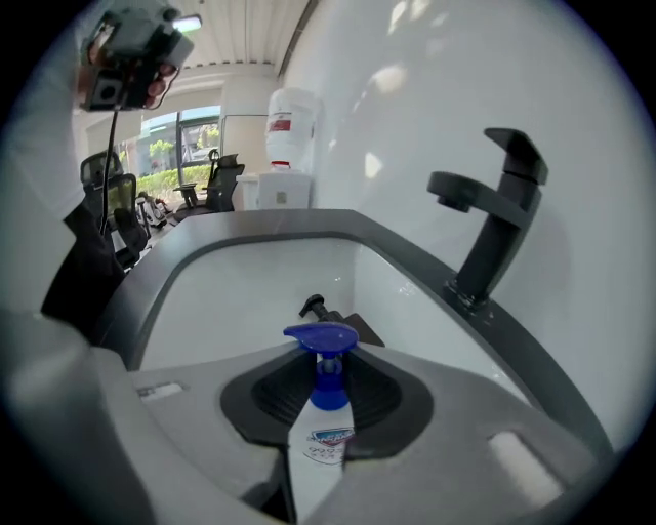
Tell me how far it is between the blue-capped bottle at (326, 395) and pixel (194, 220). Round it. Write numbers in words.
forty centimetres

Which one's further back, pixel (318, 280) or pixel (395, 271)?
pixel (318, 280)

does pixel (353, 303) sit closer to the lens than the blue-capped bottle at (326, 395) does
Yes or no?
no

What's the camera's distance to pixel (468, 217)? Round it. Write numbers in words.
nineteen centimetres

What's the difference between how far pixel (310, 179) is and how far pixel (323, 235) is from the camera? Round it. Write numbers in words.
fifty centimetres

Taking depth into account, what's the distance between pixel (353, 303) and pixel (395, 271)? Round it. Write numbers in words.
eleven centimetres

Any idea how far pixel (468, 217) is from pixel (323, 235)? Round it. Write numbers in words.
twenty-five centimetres

In three-dimensional space, how far apart are pixel (310, 179) and pixel (318, 280)? Round it. Write numbers in words.
seventy centimetres

